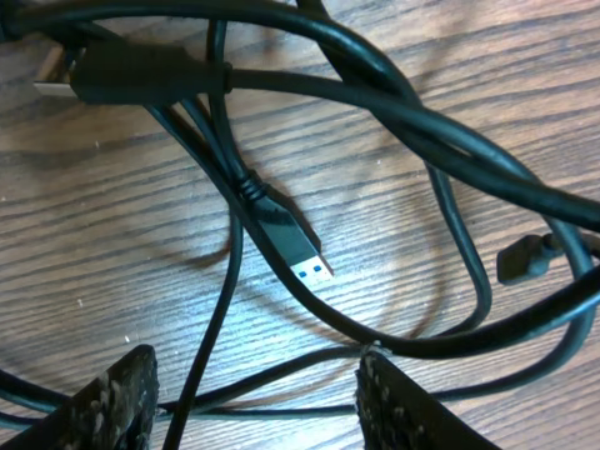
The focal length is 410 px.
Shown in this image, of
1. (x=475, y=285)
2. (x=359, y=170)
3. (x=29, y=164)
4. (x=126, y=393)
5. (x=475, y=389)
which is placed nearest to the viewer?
(x=126, y=393)

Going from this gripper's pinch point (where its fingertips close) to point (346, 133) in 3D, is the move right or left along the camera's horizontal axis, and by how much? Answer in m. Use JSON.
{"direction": "right", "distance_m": 0.025}

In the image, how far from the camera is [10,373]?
144mm

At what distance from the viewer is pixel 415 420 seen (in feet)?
0.213

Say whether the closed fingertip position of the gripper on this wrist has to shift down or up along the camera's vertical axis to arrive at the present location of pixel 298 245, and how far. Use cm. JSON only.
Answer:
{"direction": "up", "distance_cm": 2.7}

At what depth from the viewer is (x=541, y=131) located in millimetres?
151

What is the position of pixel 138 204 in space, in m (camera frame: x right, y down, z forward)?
(-0.053, -0.007, 0.129)

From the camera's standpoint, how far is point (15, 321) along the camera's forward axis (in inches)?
5.34

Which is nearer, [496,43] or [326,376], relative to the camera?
[496,43]

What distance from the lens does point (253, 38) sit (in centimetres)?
11.6

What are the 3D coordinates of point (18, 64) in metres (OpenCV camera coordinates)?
(-0.078, -0.044, 0.104)

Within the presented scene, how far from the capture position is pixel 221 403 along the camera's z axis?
0.560 feet

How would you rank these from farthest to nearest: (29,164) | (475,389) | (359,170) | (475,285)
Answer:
(475,389) > (475,285) > (359,170) > (29,164)

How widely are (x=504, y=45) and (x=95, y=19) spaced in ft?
0.400

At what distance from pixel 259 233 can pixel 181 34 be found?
2.55 inches

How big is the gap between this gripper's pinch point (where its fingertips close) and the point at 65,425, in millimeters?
46

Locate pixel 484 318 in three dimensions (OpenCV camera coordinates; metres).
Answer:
(0.078, 0.039, 0.179)

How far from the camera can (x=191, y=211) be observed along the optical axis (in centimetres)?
13.4

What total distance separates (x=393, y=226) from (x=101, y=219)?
10.2 centimetres

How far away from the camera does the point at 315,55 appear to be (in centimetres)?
12.2

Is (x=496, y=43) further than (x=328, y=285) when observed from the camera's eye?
No

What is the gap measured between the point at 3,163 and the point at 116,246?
42 mm

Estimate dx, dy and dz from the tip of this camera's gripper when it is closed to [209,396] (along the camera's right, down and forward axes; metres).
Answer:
(-0.029, 0.039, 0.074)

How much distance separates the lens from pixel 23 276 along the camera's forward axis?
0.425ft

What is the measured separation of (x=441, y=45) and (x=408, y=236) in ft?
0.218

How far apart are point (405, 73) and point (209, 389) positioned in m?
0.142

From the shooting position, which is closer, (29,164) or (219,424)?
(29,164)
